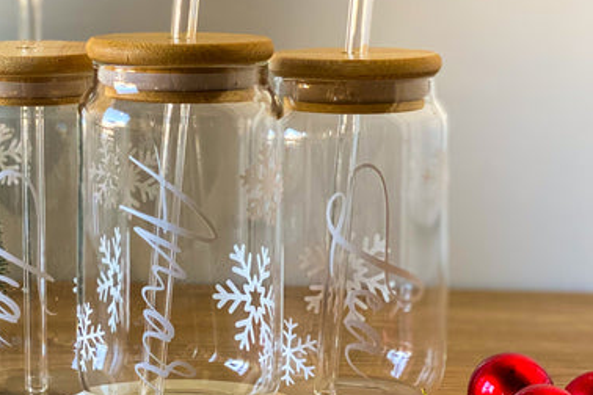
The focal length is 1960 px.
Need depth of the clear glass tumbler near column 181, row 232 from the camera. Give it in inches.

29.2

What length does the wooden lid near column 179, row 50 have, in inches?

2.7

Estimate the distance from the camera to the glass straw near column 182, row 112. Give it in inches.

29.1

